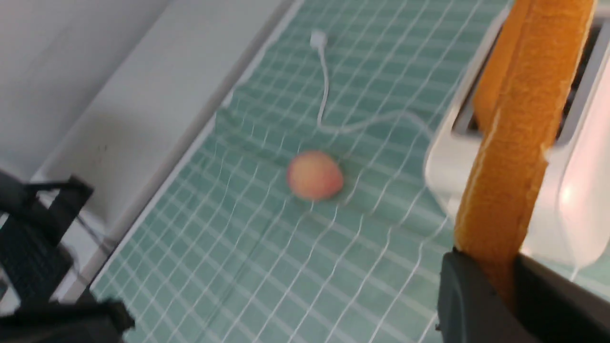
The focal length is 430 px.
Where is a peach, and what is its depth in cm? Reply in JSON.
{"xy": [314, 176], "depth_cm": 59.4}
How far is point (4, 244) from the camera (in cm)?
115.8
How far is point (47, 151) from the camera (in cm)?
143.8
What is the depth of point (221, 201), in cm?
78.8
